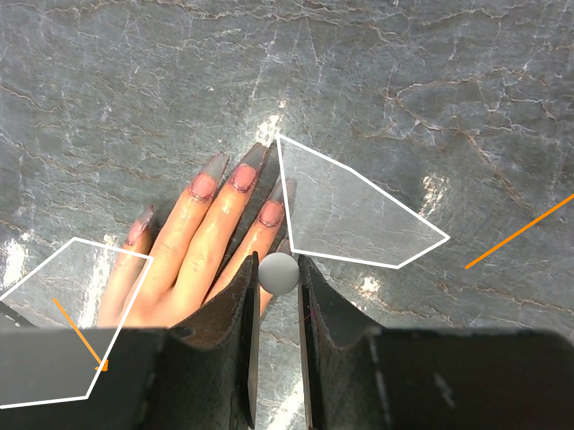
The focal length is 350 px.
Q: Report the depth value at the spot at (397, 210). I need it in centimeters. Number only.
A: 16.4
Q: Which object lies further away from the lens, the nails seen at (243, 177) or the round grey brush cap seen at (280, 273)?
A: nails
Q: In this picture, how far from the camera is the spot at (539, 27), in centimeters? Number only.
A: 13.2
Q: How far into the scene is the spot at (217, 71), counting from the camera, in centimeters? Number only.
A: 17.2
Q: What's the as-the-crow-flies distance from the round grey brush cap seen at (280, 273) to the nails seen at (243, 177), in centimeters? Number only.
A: 4.9
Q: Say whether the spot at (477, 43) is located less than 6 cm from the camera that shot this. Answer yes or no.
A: No
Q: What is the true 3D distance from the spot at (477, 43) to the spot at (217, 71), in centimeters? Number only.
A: 11.5
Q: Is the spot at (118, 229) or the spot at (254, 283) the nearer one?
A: spot at (254, 283)
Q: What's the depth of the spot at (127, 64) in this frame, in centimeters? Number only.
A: 18.6
